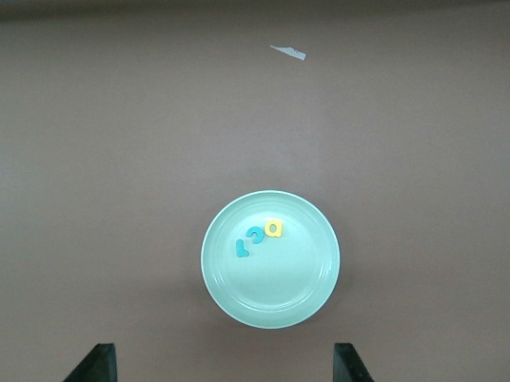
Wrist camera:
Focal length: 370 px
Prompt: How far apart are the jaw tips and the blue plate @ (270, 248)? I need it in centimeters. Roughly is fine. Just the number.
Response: 38

